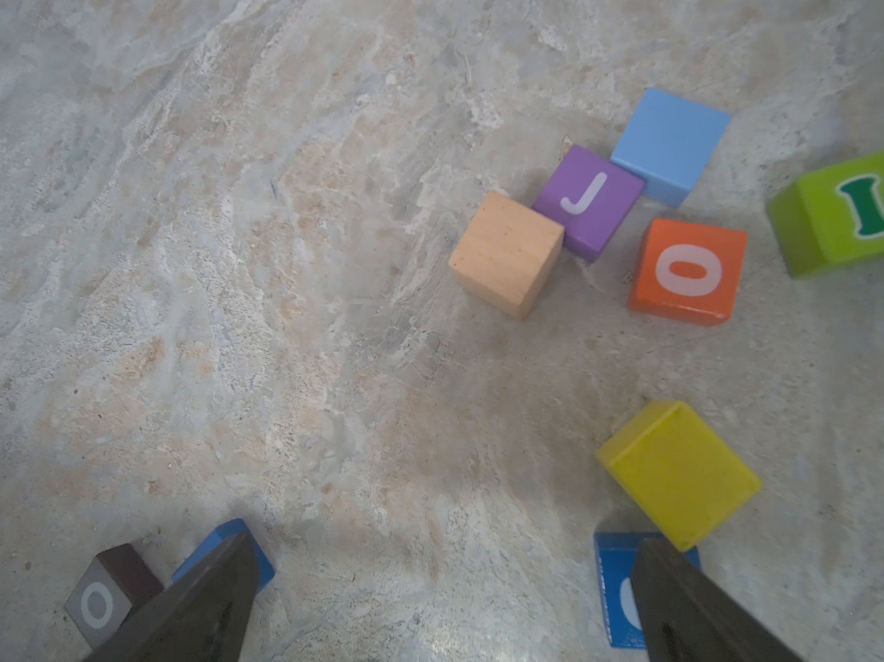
Which direction, left or right, aligns the end effector with the block @ (x=669, y=460)? Tell me briefly.

That's right.

In gripper-forward terms, how far away is the block @ (x=669, y=460) from the tips? Tell me briefly.

0.027 m or so.

